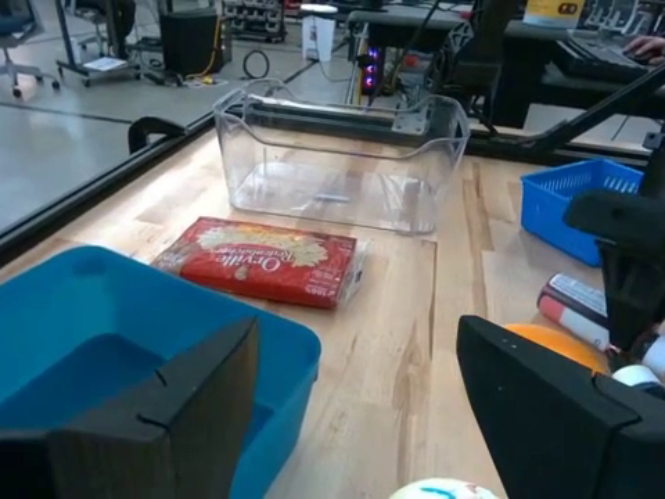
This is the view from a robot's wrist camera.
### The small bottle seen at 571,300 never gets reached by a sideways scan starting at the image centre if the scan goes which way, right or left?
Left

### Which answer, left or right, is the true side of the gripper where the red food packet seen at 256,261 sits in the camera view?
Left

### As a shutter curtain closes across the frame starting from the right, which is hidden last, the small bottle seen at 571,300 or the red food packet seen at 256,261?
The red food packet

